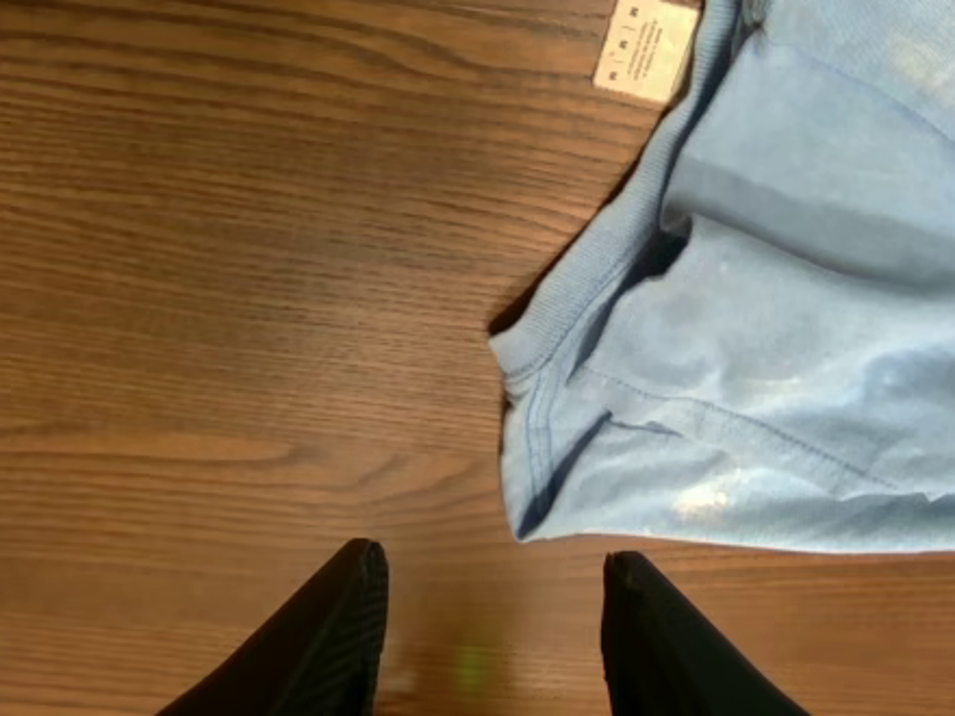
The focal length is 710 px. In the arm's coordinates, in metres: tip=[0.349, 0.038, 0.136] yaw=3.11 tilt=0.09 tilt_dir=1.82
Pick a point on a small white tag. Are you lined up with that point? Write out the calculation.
Small white tag: pixel (650, 42)
Where the gripper would land: (487, 192)
Offset right in the image ≈ 0.046 m
Offset up in the image ≈ 0.045 m
Image right, in the arm's axes = (cos(yaw), sin(yaw)) = (cos(3.11), sin(3.11)) = (-1.000, 0.032)
Image up, in the arm's axes = (-sin(yaw), cos(yaw)) = (-0.032, -1.000)
Move = offset right · image right + offset up · image up = 0.046 · (-1.000, 0.032) + 0.045 · (-0.032, -1.000) = (-0.047, -0.044) m
Target = tip + move = (0.349, 0.038) + (-0.047, -0.044) = (0.302, -0.006) m
Distance to move = √((-0.047)² + (-0.044)²) = 0.064 m
Lined up (within 0.02 m)? 0.064 ≥ 0.02, so no
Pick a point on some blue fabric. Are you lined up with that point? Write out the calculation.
Blue fabric: pixel (884, 380)
Where the gripper would land: (487, 192)
Offset right in the image ≈ 0.148 m
Offset up in the image ≈ -0.072 m
Image right, in the arm's axes = (cos(yaw), sin(yaw)) = (cos(3.11), sin(3.11)) = (-1.000, 0.032)
Image up, in the arm's axes = (-sin(yaw), cos(yaw)) = (-0.032, -1.000)
Move = offset right · image right + offset up · image up = 0.148 · (-1.000, 0.032) + (-0.072) · (-0.032, -1.000) = (-0.146, 0.077) m
Target = tip + move = (0.349, 0.038) + (-0.146, 0.077) = (0.203, 0.115) m
Distance to move = √((-0.146)² + 0.077²) = 0.165 m
Lined up (within 0.02 m)? 0.165 ≥ 0.02, so no
